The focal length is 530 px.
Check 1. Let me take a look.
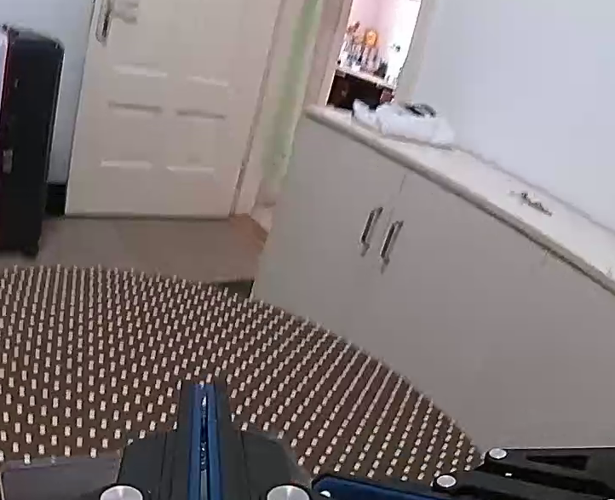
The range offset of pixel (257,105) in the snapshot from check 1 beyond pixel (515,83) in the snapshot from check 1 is 1.00 metres.
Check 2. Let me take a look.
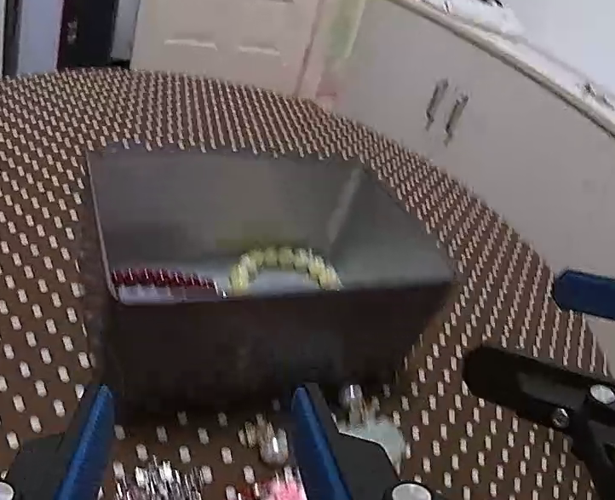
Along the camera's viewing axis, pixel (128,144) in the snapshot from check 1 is 2.14 metres out.
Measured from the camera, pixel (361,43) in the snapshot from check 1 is 5.12 metres away.
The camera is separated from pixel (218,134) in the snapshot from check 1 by 2.37 metres.
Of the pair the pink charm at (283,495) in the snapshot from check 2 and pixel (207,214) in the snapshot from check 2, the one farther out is pixel (207,214) in the snapshot from check 2.
